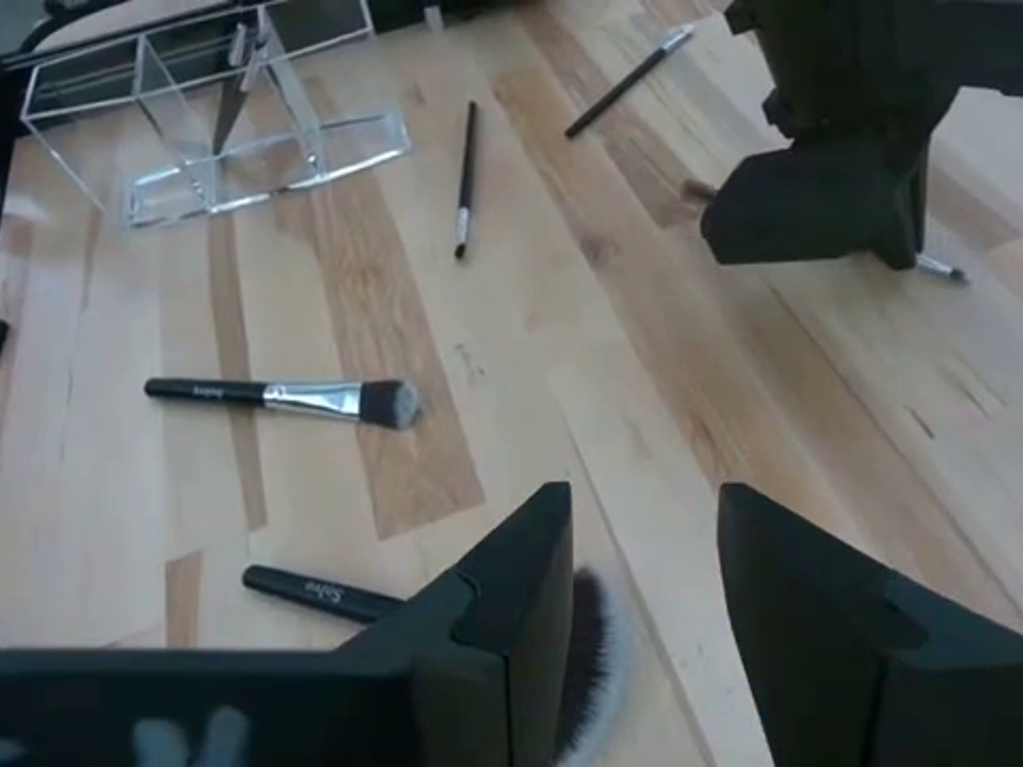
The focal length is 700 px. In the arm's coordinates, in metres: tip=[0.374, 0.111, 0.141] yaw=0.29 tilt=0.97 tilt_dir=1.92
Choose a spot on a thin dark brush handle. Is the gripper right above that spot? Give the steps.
Thin dark brush handle: pixel (636, 75)
Where the gripper would land: (650, 699)
Error right in the picture ≈ 0.012 m (measured in the arm's xy plane; from this camera angle, the point appears left of the landing spot)
Error up in the picture ≈ 0.374 m
Picture right, in the arm's axes = (cos(yaw), sin(yaw)) = (cos(0.29), sin(0.29)) = (0.958, 0.286)
Picture up, in the arm's axes = (-sin(yaw), cos(yaw)) = (-0.286, 0.958)
Move = error right × picture right + error up × picture up = 0.012 × (0.958, 0.286) + 0.374 × (-0.286, 0.958) = (-0.095, 0.362) m
Goal = tip + move = (0.374, 0.111) + (-0.095, 0.362) = (0.279, 0.473) m
Length of the move = √((-0.095)² + 0.362²) = 0.374 m
Lined up (within 0.02 m)? 0.374 ≥ 0.02, so no
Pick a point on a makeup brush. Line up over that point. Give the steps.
Makeup brush: pixel (380, 403)
Where the gripper would land: (650, 699)
Error right in the picture ≈ -0.113 m
Error up in the picture ≈ 0.121 m
Picture right, in the arm's axes = (cos(yaw), sin(yaw)) = (cos(0.29), sin(0.29)) = (0.958, 0.286)
Picture up, in the arm's axes = (-sin(yaw), cos(yaw)) = (-0.286, 0.958)
Move = error right × picture right + error up × picture up = -0.113 × (0.958, 0.286) + 0.121 × (-0.286, 0.958) = (-0.143, 0.084) m
Goal = tip + move = (0.374, 0.111) + (-0.143, 0.084) = (0.231, 0.195) m
Length of the move = √((-0.143)² + 0.084²) = 0.166 m
Already lined up (within 0.02 m)? 0.166 ≥ 0.02, so no
